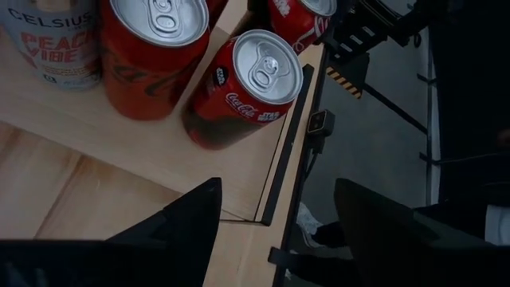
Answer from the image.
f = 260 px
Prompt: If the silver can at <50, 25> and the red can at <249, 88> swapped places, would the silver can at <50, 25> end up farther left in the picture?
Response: No

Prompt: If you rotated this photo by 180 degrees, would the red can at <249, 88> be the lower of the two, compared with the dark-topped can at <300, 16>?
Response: No

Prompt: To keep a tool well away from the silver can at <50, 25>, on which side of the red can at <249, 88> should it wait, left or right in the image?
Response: Right

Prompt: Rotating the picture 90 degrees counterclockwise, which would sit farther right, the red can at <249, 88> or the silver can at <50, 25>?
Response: The red can

